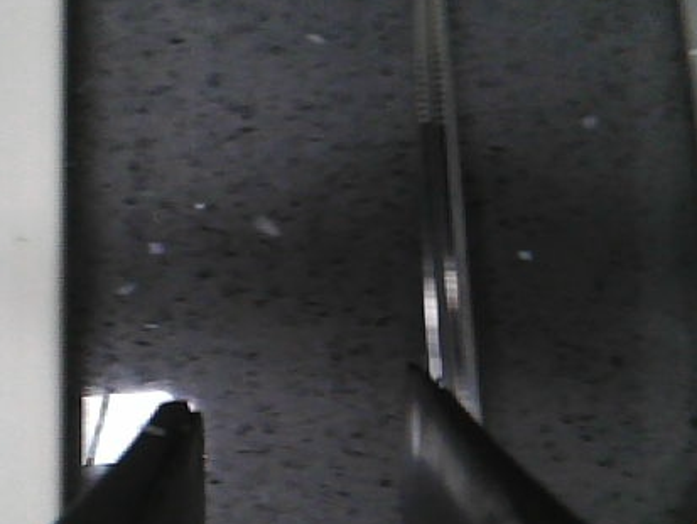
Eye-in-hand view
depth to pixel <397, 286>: 21.5 cm
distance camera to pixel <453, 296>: 21.6 cm
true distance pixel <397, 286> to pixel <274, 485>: 6.0 cm
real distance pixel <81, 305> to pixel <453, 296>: 9.4 cm
